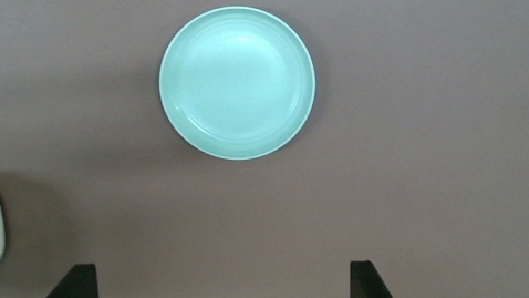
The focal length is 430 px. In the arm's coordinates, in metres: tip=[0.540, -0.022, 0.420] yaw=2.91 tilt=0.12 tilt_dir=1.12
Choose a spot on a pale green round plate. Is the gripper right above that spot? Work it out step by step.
Pale green round plate: pixel (236, 74)
Where the gripper would land: (256, 76)
Gap right in the image ≈ -0.026 m
Gap up in the image ≈ 0.003 m
Image right, in the arm's axes = (cos(yaw), sin(yaw)) = (cos(2.91), sin(2.91)) = (-0.973, 0.230)
Image up, in the arm's axes = (-sin(yaw), cos(yaw)) = (-0.230, -0.973)
Move = gap right × image right + gap up × image up = -0.026 × (-0.973, 0.230) + 0.003 × (-0.230, -0.973) = (0.025, -0.009) m
Target = tip + move = (0.540, -0.022) + (0.025, -0.009) = (0.565, -0.031) m
Length of the move = √(0.025² + (-0.009)²) = 0.027 m
Lined up (within 0.02 m)? 0.027 ≥ 0.02, so no
